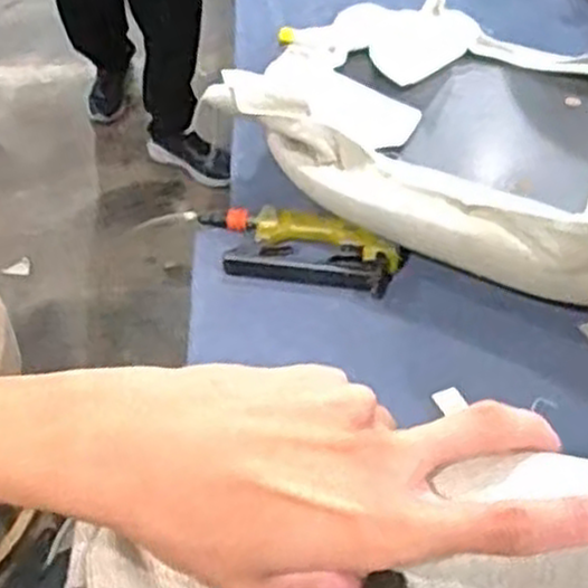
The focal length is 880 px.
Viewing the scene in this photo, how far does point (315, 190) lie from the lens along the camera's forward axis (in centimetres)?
97.2

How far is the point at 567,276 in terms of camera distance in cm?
86.7

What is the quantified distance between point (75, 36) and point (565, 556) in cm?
241.4

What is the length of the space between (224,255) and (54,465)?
734 mm

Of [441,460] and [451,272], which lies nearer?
[441,460]

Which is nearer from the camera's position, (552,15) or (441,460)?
(441,460)

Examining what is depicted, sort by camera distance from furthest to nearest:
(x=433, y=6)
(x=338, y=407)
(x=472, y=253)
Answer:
(x=433, y=6) → (x=472, y=253) → (x=338, y=407)

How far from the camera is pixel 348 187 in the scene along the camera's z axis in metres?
0.948

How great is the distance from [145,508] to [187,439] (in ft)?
0.082

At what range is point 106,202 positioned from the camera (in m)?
2.322

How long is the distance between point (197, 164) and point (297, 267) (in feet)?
4.502

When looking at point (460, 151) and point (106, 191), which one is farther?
point (106, 191)

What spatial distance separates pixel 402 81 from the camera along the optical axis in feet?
3.743

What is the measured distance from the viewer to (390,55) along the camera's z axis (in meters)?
1.160

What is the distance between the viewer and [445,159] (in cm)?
100.4

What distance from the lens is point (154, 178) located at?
2.307m

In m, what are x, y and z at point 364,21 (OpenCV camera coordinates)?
(0.096, -0.368, 1.170)

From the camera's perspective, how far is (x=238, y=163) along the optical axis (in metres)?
1.180

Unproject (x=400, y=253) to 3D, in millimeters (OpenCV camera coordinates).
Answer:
(116, -46, 967)

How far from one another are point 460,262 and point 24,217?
157.6 cm

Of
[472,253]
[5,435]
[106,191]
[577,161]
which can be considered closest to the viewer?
[5,435]

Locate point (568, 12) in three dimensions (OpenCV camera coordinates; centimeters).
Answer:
(42.7, -43.9, 136.3)

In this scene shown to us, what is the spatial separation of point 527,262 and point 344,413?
1.992 feet
